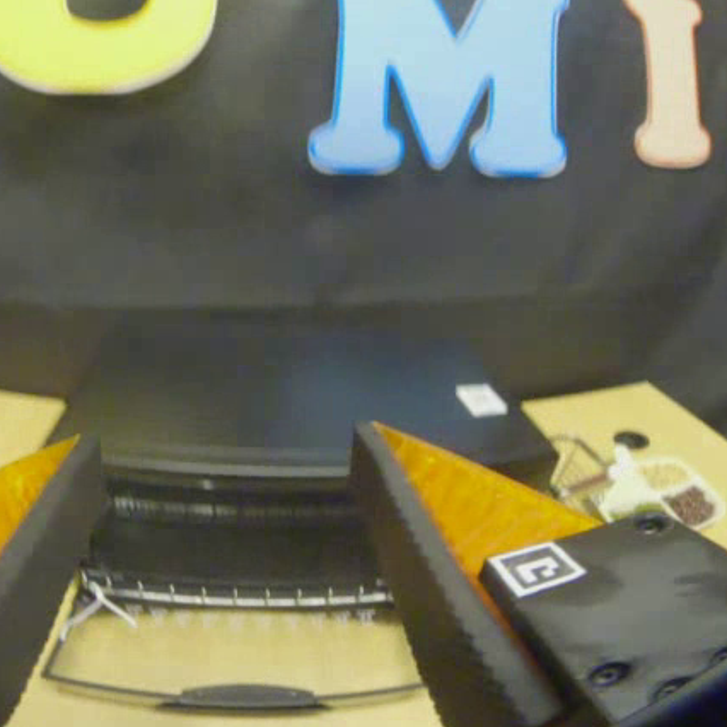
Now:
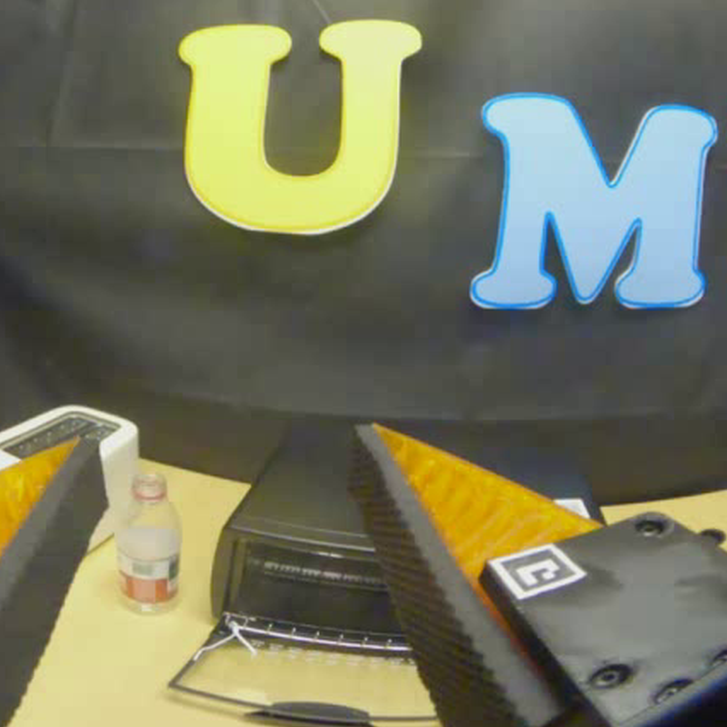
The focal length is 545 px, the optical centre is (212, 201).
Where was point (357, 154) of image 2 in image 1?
out of view
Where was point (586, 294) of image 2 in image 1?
[438, 157]
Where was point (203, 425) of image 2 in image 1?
[16, 332]
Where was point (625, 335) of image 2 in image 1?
[485, 207]
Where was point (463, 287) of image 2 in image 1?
[299, 147]
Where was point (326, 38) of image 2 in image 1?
out of view
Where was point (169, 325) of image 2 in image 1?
out of view
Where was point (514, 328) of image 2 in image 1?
[361, 198]
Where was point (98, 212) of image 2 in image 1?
out of view
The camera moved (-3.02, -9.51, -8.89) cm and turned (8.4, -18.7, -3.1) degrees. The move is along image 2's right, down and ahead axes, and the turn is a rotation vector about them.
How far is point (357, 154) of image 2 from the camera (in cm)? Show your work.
Same point in image 1: out of view, so can't triangulate
Depth ≈ 70.2 cm
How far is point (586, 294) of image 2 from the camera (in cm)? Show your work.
Same point in image 1: (438, 157)
Lens distortion: too large to triangulate
Depth ≈ 59.5 cm
